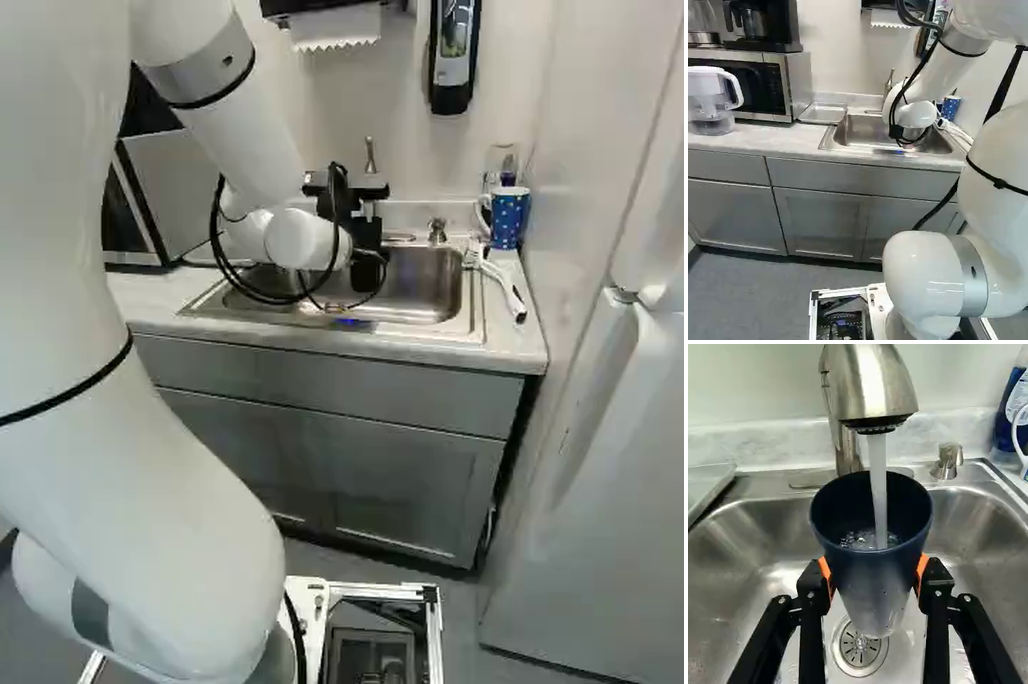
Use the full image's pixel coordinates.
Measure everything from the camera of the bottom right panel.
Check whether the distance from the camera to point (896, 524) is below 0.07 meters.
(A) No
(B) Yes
A
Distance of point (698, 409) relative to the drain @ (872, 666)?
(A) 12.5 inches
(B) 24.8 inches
B
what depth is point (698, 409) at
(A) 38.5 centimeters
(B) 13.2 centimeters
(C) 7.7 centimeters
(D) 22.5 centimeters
A
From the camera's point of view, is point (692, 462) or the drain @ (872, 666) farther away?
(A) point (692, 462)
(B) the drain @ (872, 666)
A
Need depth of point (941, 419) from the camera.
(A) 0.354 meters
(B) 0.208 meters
A
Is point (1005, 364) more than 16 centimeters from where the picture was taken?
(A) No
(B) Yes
B
